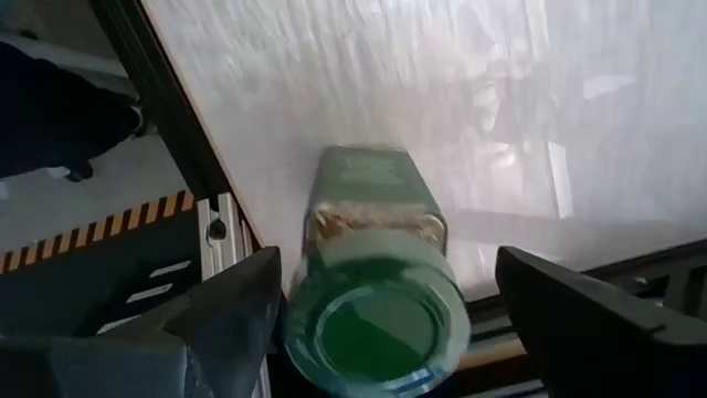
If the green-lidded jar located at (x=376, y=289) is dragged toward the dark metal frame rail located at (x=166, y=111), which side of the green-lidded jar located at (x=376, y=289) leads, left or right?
Left.
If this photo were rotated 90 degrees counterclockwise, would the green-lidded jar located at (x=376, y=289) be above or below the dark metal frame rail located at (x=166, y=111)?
Above.
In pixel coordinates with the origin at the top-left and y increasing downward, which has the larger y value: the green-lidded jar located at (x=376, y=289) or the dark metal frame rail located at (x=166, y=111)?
The green-lidded jar.
